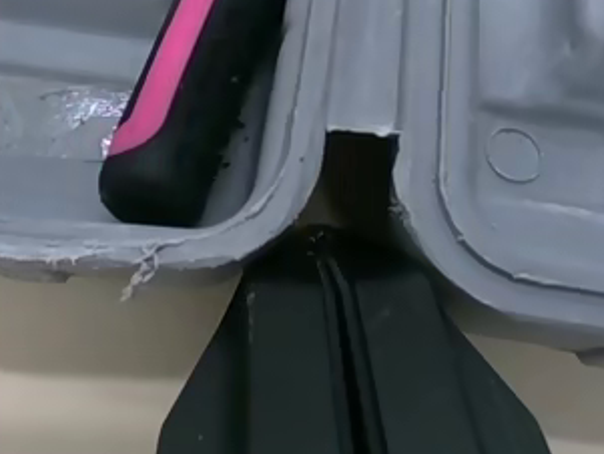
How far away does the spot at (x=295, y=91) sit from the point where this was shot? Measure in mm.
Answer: It's 85 mm away.
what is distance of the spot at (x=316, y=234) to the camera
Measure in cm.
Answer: I'd say 8.6 cm.
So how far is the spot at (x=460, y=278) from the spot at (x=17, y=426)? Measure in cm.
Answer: ~5.8 cm
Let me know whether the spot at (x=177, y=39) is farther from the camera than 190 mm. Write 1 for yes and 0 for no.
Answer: 0
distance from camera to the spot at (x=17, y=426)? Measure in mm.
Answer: That's 97 mm.
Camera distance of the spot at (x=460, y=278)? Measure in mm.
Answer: Depth: 79 mm.
